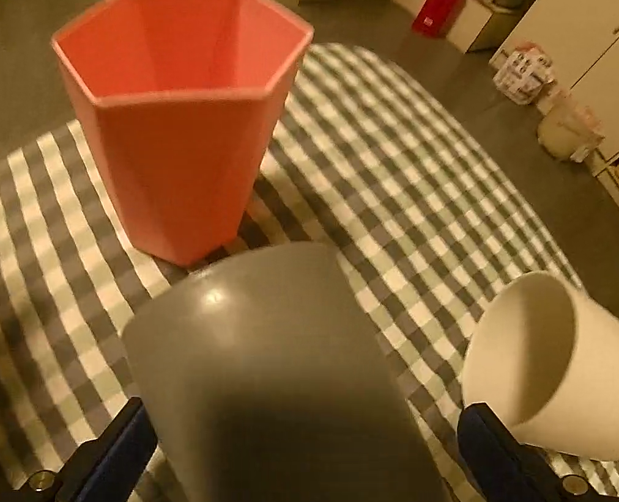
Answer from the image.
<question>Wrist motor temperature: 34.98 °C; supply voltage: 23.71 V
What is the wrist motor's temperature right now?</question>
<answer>The wrist motor's temperature is 34.98 °C.</answer>
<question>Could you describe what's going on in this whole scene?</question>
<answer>A gripper is reaching over a table covered with a checked cloth, with a dark grey object between its fingers. A reddish angular container stands behind it and a white cup lies on its side to the right. Beyond the table there is a dark floor with some bags near pale cabinets.</answer>
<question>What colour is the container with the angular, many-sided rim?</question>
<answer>Coral red</answer>
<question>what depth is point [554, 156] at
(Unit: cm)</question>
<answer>124.0 centimetres</answer>
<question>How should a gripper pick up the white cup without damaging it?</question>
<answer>Close the fingers gently around its sides, using only enough force to keep it from slipping.</answer>
